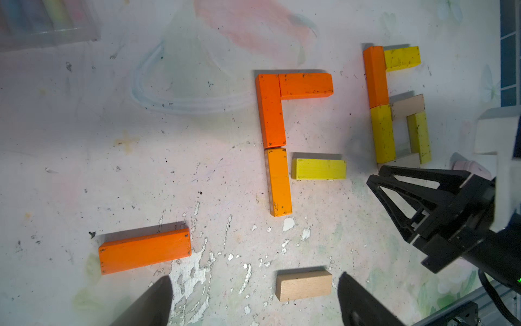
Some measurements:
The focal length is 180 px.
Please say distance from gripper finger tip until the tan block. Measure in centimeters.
21.1

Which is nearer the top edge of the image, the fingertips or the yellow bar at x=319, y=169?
the yellow bar at x=319, y=169

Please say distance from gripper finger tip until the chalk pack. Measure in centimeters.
28.0

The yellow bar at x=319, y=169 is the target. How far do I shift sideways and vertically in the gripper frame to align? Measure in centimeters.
right 9.6 and down 2.9

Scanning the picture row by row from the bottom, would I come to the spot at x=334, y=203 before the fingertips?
no

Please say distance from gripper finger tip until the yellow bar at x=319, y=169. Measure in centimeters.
20.9

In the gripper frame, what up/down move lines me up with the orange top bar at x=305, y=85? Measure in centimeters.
up 7.7

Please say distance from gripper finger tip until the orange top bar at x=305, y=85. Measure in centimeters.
24.3

